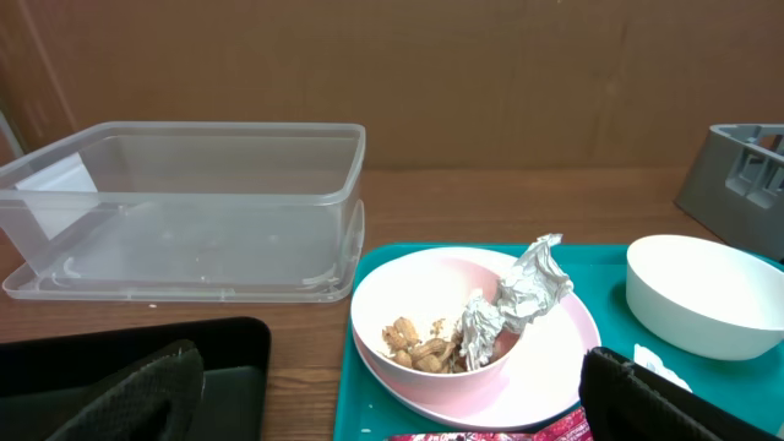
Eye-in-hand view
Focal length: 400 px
Q1. Could you estimate how far the teal tray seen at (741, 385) is from the camera?
A1. Along the camera's viewing axis, the teal tray is 280 mm out.

Q2. In this wrist-cam shot, is the teal tray on the left or the right side of the fingers?
A2. Relative to the gripper, the teal tray is on the right.

Q3. How far must I push the gripper forward so the fingertips line up with the red wrapper?
A3. The approach-axis offset between the TCP and the red wrapper is 86 mm.

